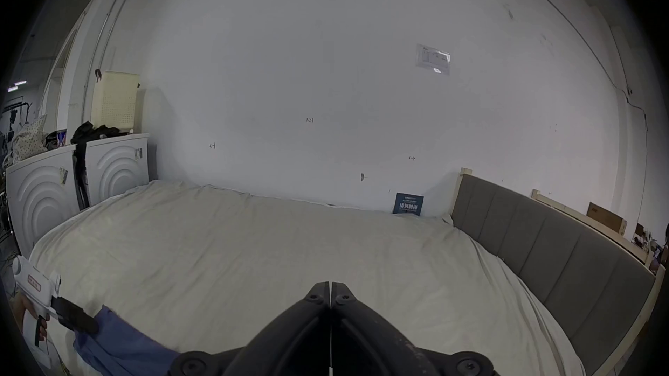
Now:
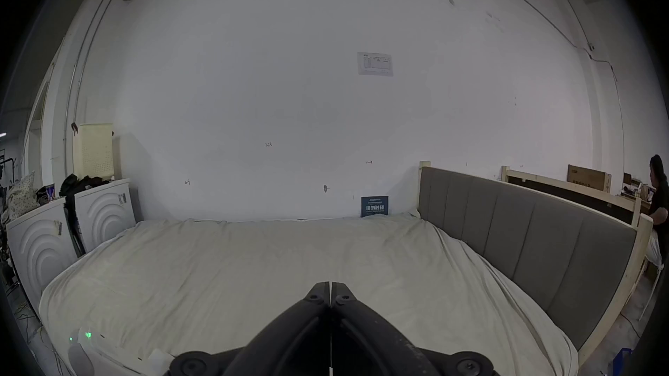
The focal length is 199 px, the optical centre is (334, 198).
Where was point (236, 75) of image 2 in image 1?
[284, 42]
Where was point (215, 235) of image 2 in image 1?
[237, 208]
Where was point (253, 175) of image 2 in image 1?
[287, 149]
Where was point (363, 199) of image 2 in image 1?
[398, 195]
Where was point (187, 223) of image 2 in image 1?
[206, 190]
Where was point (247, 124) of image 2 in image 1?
[289, 95]
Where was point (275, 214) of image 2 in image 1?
[303, 194]
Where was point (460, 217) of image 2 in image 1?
[500, 233]
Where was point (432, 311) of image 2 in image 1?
[475, 326]
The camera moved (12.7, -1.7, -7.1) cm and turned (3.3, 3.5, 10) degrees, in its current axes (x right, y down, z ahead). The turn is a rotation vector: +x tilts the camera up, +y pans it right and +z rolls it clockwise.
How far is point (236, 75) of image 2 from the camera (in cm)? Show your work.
In image 1: (284, 42)
Lens distortion: too large to triangulate
Depth by eye ≈ 102.7 cm
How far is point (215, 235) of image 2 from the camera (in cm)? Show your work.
In image 1: (237, 208)
Lens distortion: too large to triangulate
Depth by eye ≈ 91.5 cm
